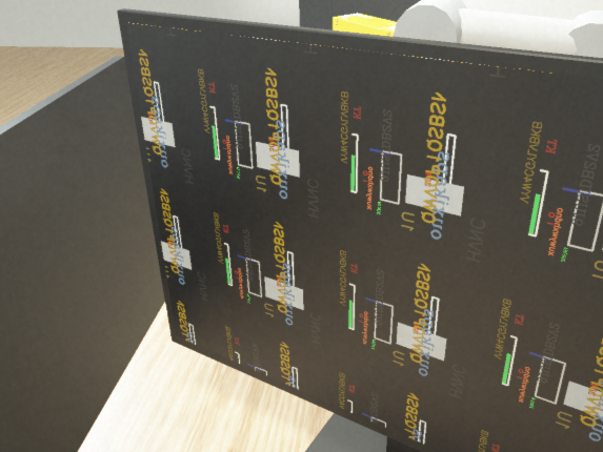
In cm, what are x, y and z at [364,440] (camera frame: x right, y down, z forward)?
(6.3, 21.7, 62.3)

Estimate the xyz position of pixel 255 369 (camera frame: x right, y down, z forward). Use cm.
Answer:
(-4.5, 14.0, 60.0)

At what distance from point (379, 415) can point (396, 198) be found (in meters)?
0.212

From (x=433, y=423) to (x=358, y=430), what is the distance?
0.492 ft

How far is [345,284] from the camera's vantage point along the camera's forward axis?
48.7 cm

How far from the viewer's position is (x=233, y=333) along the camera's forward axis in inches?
23.39

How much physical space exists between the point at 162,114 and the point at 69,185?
0.674 metres

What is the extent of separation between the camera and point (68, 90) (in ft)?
3.592

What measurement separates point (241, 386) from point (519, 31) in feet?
1.915

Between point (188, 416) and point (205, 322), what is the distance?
13.0cm

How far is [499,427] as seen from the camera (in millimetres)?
467

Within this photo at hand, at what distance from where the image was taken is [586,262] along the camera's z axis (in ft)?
1.227

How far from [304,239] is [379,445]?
0.257 metres

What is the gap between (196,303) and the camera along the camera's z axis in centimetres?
60.5

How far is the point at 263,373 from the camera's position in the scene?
23.46 inches

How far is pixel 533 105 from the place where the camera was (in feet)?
1.150

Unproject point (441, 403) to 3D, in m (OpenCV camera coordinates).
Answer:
(0.110, 0.140, 0.488)

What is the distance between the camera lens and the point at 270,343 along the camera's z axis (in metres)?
0.570
